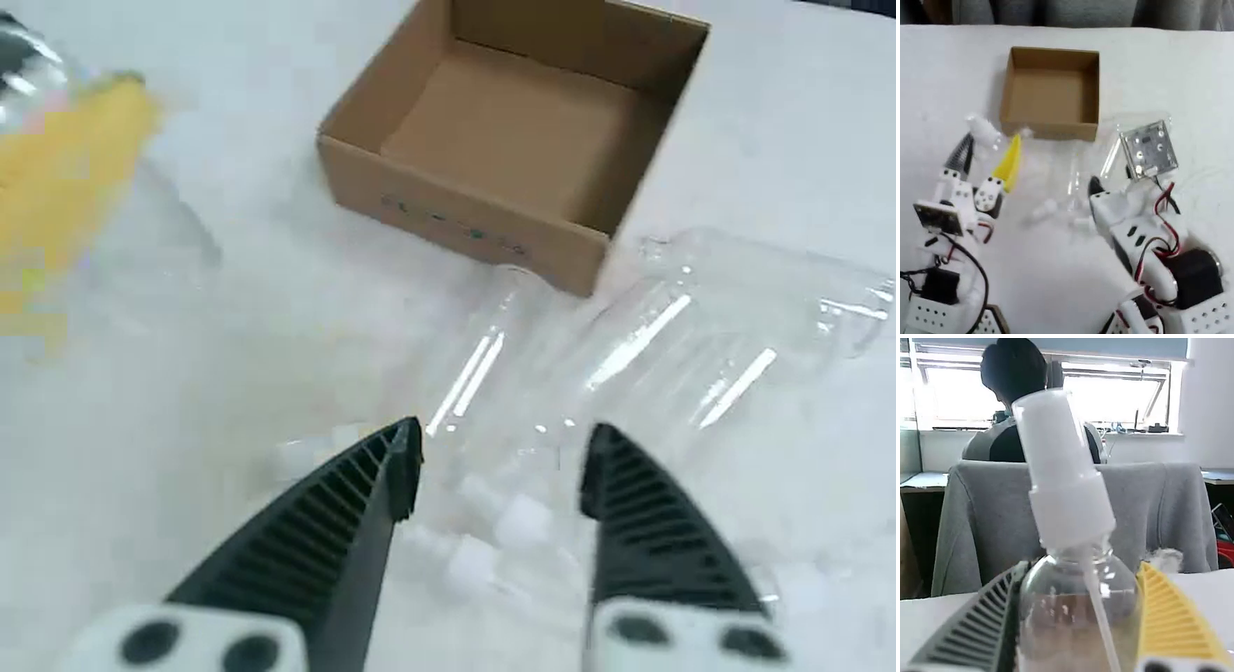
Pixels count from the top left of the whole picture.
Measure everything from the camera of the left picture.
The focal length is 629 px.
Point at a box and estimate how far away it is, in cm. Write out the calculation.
Pixel: (518, 126)
Opposite edges: (374, 55), (647, 164)
Size in the image = sqrt((647 - 374)^2 + (164 - 55)^2) = 294 px
True size ≈ 16.5 cm
Depth = focal length * true size / size in the image = 629 * 16.5 / 294 = 35.3 cm
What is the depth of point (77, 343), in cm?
32.2
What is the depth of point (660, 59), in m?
0.367
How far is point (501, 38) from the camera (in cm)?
40.1
